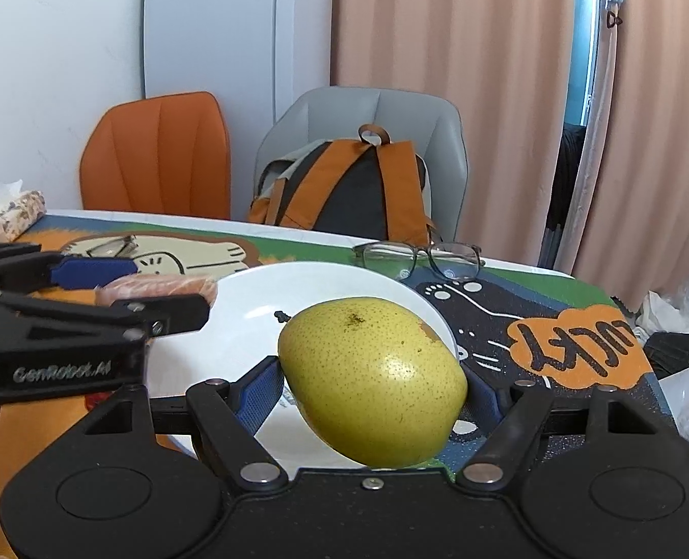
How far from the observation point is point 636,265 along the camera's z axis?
133.5 centimetres

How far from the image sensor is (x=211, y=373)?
252mm

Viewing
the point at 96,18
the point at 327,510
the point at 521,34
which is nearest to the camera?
the point at 327,510

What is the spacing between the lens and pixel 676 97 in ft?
3.027

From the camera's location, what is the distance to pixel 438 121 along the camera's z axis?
2.316ft

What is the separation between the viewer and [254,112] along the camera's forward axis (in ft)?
3.236

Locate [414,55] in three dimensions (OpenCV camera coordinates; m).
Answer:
(0.247, -0.828, 1.207)

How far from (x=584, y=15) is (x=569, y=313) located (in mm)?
1380

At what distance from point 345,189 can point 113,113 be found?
2.670 ft

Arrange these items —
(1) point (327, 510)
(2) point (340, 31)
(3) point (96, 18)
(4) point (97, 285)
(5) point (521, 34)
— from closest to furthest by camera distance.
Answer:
(1) point (327, 510), (4) point (97, 285), (3) point (96, 18), (5) point (521, 34), (2) point (340, 31)

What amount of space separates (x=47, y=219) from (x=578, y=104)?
5.562 feet

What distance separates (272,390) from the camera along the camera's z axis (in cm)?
12.0

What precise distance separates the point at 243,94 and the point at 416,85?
2.175 feet

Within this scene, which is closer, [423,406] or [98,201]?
[423,406]

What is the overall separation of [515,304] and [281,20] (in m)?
0.947

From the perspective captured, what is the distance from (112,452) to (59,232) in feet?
2.018

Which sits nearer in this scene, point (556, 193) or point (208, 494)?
point (208, 494)

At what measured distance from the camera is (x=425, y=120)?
2.364ft

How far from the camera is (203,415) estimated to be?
0.253 feet

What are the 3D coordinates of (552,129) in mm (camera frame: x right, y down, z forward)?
(760, -556, 1168)

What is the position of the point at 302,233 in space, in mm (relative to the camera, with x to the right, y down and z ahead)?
(-52, -57, 471)

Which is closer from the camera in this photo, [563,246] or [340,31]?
[340,31]

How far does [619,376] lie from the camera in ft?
0.822
